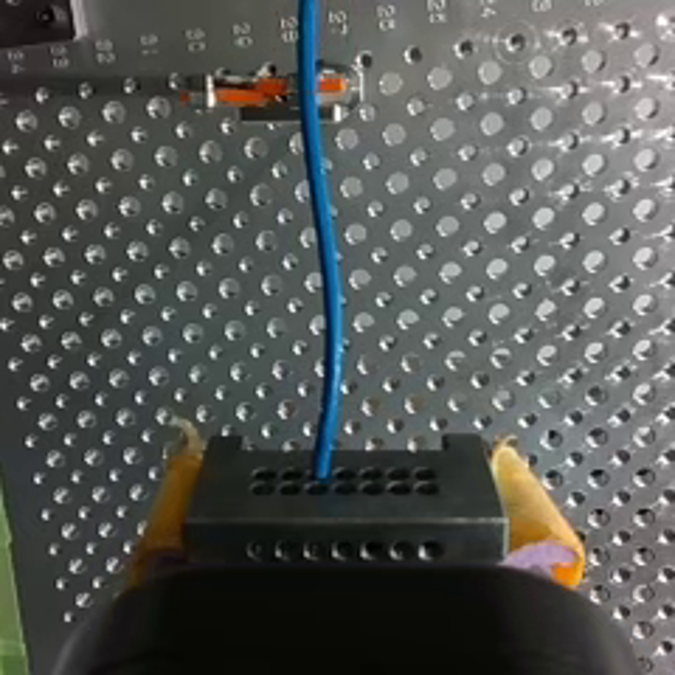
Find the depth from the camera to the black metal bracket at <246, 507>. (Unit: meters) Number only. 0.107
